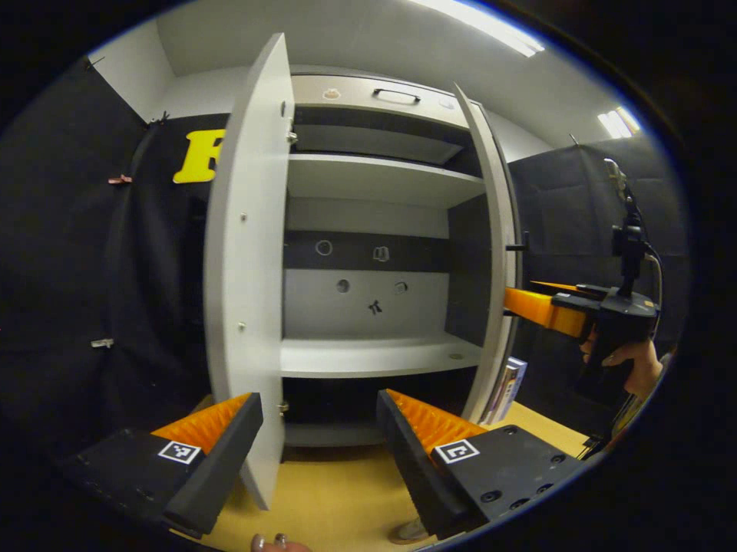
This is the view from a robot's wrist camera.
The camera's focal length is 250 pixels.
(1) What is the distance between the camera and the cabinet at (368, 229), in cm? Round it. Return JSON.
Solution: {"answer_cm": 70}
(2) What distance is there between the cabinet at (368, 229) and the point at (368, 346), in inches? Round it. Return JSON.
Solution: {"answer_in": 14}
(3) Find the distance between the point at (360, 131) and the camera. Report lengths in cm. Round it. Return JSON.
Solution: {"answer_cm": 54}
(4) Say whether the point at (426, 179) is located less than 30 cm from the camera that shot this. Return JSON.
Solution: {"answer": false}
